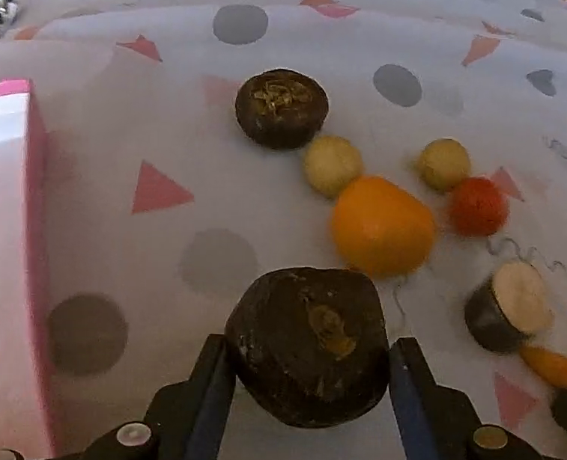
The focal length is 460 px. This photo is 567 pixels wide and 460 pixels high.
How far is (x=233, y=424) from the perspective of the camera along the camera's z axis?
0.137 m

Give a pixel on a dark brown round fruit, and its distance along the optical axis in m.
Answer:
(307, 348), 0.107 m

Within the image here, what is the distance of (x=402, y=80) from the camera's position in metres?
0.261

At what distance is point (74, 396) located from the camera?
0.423 feet

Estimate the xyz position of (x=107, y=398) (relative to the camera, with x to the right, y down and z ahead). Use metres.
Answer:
(-0.056, 0.053, 0.132)

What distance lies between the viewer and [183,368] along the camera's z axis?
143 millimetres

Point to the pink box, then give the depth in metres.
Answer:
(31, 229), 0.133 metres

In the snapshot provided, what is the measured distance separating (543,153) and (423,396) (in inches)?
9.33

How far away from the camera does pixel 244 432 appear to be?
136 millimetres

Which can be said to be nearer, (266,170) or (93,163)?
(93,163)

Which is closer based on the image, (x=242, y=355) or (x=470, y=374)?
(x=242, y=355)

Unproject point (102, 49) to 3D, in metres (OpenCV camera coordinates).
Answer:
(-0.094, -0.092, 0.211)

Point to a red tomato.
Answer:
(477, 206)

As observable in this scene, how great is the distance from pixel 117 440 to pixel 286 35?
0.230 metres

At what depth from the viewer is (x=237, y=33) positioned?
24.0cm

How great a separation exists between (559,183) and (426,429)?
0.758ft

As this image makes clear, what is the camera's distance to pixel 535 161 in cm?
25.3

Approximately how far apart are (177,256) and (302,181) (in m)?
0.067

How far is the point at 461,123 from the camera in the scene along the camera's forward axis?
254 millimetres

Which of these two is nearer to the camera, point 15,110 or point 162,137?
point 15,110
